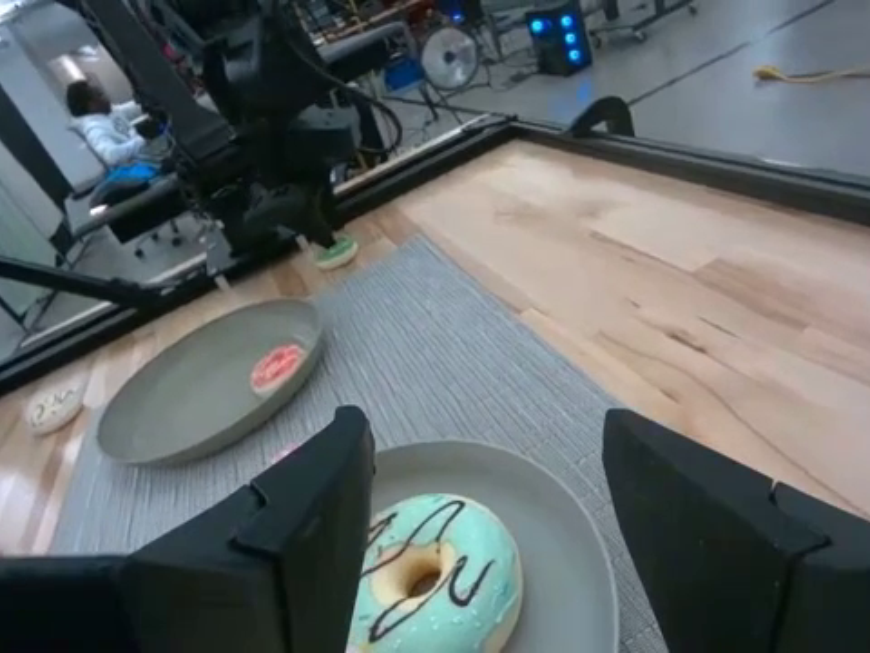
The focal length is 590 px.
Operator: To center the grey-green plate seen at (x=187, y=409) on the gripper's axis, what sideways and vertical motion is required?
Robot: 20.9 centimeters to the left; 16.9 centimeters down
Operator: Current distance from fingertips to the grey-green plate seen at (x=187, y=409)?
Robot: 42.0 centimeters
